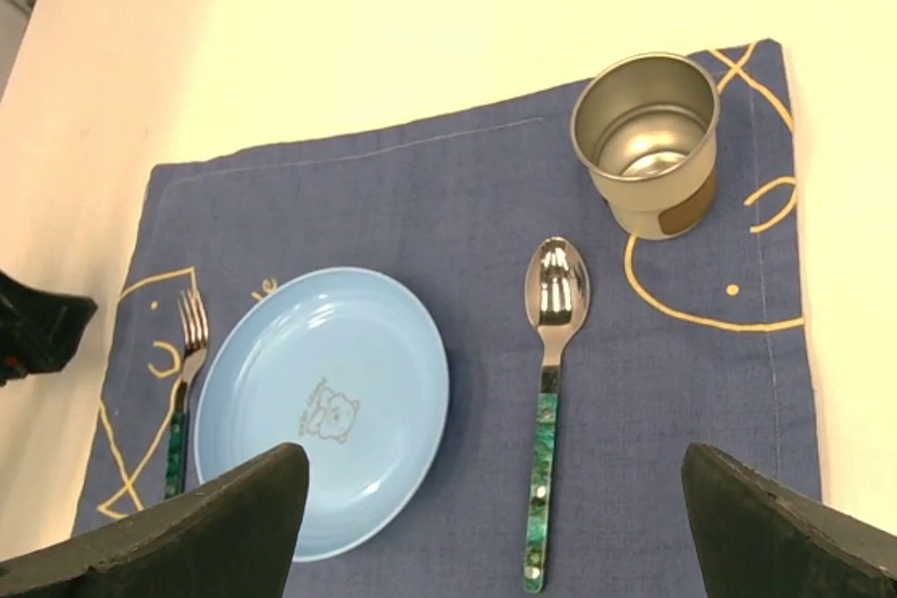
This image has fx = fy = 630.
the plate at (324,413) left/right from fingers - left by 0.124 meters
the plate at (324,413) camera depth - 0.441 meters
